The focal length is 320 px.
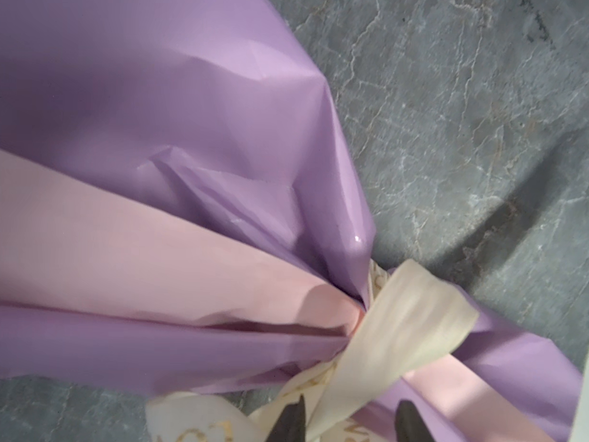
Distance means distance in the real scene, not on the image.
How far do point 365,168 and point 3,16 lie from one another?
12.2 cm

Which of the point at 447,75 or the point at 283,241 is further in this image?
the point at 447,75

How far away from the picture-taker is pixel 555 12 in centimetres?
14.5

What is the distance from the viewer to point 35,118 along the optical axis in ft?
0.272

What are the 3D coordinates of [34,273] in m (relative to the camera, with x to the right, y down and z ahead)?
(-0.070, 0.014, 0.100)

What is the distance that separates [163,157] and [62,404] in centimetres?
13.6

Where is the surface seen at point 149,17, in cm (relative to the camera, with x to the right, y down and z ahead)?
(-3.1, -4.2, 7.9)

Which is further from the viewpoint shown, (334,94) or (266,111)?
(334,94)

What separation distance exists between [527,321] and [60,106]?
0.689ft

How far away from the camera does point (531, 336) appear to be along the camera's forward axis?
0.132 m

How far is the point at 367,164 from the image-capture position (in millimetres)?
154

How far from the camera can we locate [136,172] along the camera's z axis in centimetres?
10.5

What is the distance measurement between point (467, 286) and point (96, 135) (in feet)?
0.540

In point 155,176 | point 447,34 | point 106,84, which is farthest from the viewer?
point 447,34

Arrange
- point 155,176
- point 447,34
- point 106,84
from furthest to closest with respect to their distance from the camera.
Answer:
point 447,34
point 155,176
point 106,84

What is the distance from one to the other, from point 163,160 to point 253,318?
0.053m

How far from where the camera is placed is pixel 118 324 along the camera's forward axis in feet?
0.335

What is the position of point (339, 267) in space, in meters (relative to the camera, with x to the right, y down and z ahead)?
(0.016, 0.015, 0.109)

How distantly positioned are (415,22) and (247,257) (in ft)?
0.425

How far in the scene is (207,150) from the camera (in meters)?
0.107

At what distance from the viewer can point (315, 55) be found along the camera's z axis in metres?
0.150

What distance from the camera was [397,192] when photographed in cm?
15.5
